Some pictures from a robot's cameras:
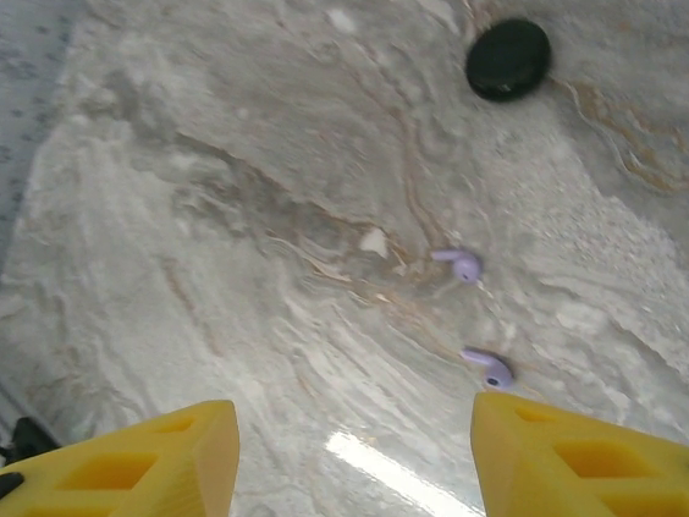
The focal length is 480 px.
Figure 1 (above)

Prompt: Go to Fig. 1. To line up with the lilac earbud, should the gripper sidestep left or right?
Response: right

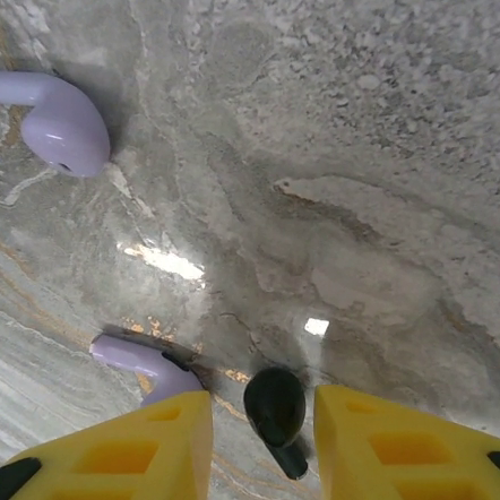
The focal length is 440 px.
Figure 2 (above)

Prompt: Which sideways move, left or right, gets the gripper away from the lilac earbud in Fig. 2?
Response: right

